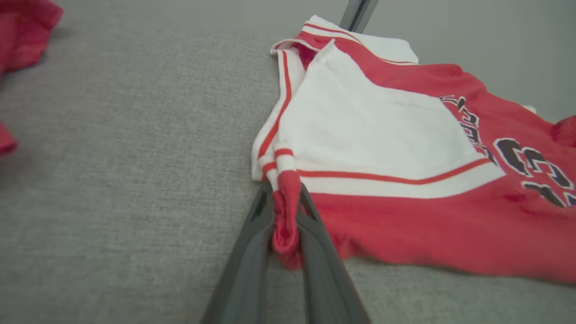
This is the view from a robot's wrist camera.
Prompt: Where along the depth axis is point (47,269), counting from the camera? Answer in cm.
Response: Somewhere near 7.0 centimetres.

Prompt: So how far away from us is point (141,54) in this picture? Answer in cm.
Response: The depth is 14.8 centimetres.

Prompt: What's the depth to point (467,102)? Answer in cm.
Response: That's 22.4 centimetres.

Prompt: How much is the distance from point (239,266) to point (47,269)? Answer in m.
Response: That's roughly 0.069 metres.

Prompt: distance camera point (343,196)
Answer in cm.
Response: That's 10.9 centimetres.

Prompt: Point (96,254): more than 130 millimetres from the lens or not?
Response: no

